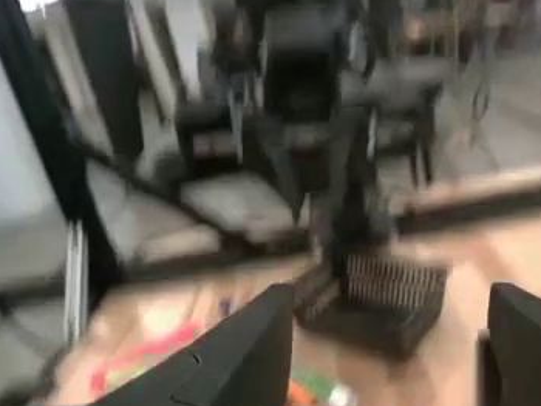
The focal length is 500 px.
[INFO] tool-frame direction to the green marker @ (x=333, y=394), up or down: down
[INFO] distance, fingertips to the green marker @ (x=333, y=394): 0.343 m
